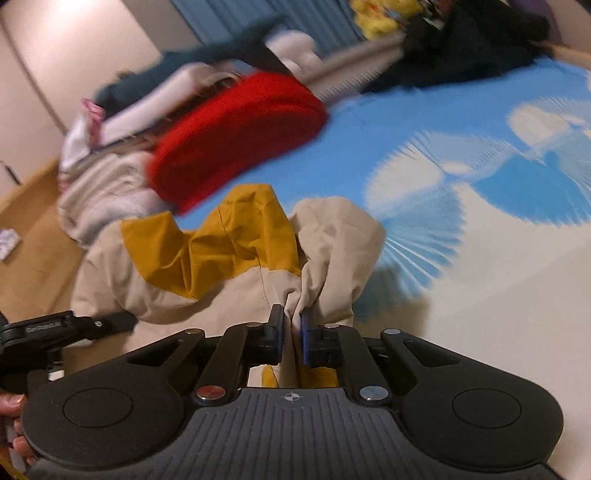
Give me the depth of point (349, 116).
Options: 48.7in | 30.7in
30.7in
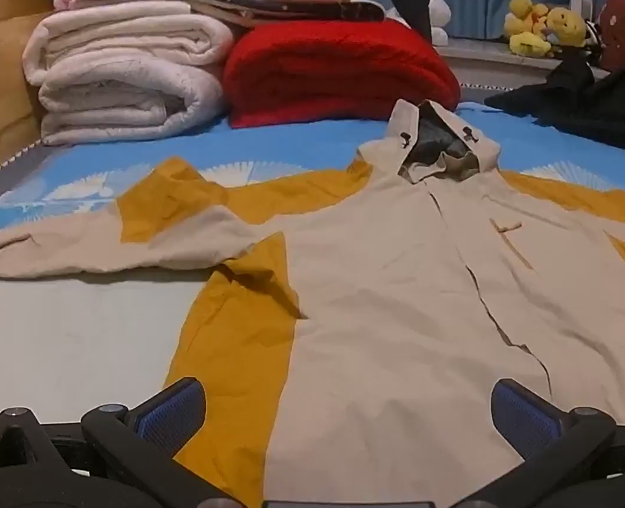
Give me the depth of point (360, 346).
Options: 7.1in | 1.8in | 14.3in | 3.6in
14.3in
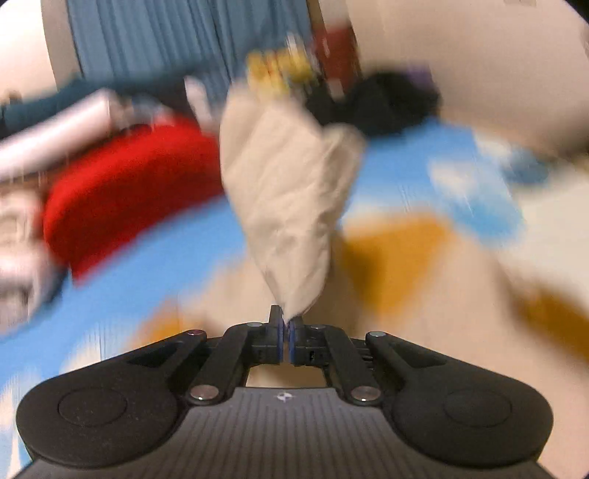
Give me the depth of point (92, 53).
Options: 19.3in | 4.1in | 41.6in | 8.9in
41.6in
